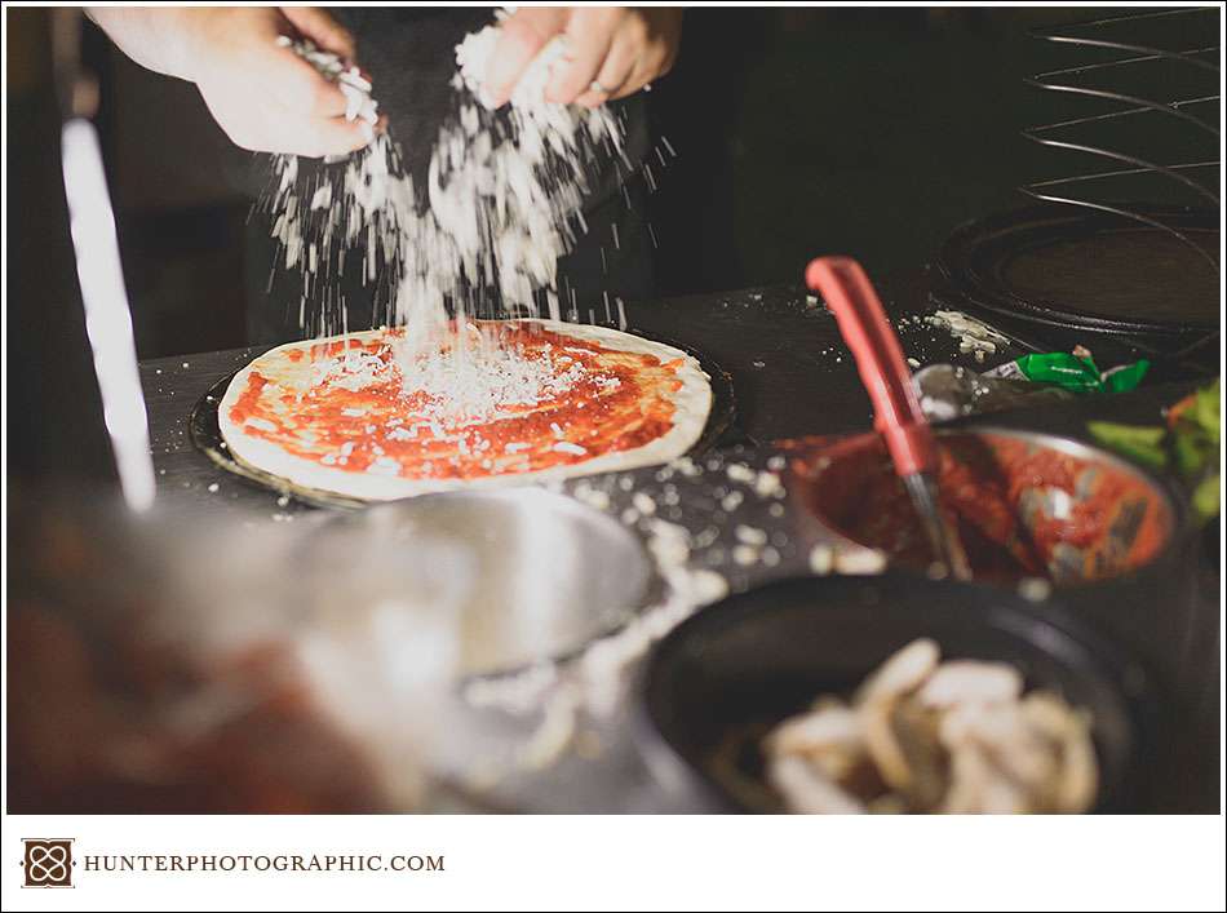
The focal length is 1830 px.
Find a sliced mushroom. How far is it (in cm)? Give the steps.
Pixel: (1067, 750)
Edge pixels: (1044, 691), (1085, 810)
Size in pixels = sqrt((1085 - 1044)^2 + (810 - 691)^2) = 126 px
True size ≈ 5.2 cm
Distance = focal length * true size / size in pixels = 1830 * 5.2 / 126 = 75.5 cm
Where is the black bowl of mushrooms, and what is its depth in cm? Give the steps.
Pixel: (893, 701)
Edge pixels: (645, 690), (1152, 713)
Size in pixels = sqrt((1152 - 645)^2 + (713 - 690)^2) = 508 px
True size ≈ 21.5 cm
Distance = focal length * true size / size in pixels = 1830 * 21.5 / 508 = 77.5 cm
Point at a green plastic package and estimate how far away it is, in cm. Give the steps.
Pixel: (1072, 372)
Edge pixels: (987, 372), (1144, 376)
Size in pixels = sqrt((1144 - 987)^2 + (376 - 372)^2) = 157 px
True size ≈ 9.4 cm
Distance = focal length * true size / size in pixels = 1830 * 9.4 / 157 = 109.6 cm
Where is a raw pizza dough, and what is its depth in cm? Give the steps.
Pixel: (494, 425)
Edge pixels: (218, 421), (711, 398)
Size in pixels = sqrt((711 - 218)^2 + (421 - 398)^2) = 494 px
True size ≈ 30.8 cm
Distance = focal length * true size / size in pixels = 1830 * 30.8 / 494 = 114.1 cm
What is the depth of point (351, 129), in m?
1.139
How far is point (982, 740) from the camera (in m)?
0.766
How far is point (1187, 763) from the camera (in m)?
0.766
